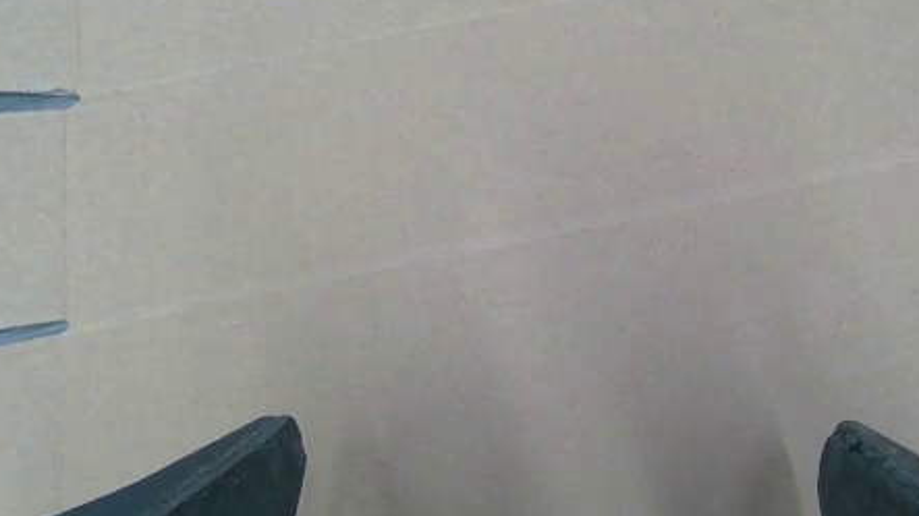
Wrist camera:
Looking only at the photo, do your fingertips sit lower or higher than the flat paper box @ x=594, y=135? Lower
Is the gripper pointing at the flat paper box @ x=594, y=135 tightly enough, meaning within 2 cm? Yes
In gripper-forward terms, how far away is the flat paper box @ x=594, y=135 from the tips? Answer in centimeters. Roughly 8.3 cm
